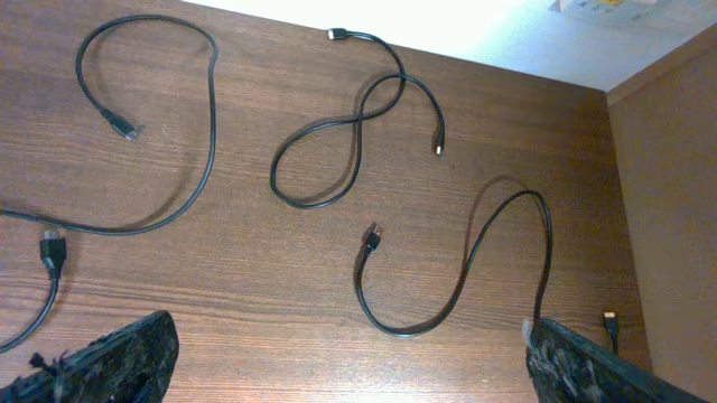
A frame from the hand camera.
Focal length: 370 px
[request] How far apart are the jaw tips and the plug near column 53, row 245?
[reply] approx. 42.6 centimetres
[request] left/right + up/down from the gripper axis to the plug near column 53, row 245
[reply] 31.9 centimetres to the left and 12.9 centimetres down
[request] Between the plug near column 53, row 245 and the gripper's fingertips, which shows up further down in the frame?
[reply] the gripper's fingertips
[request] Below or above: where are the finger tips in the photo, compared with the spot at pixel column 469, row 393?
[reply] above
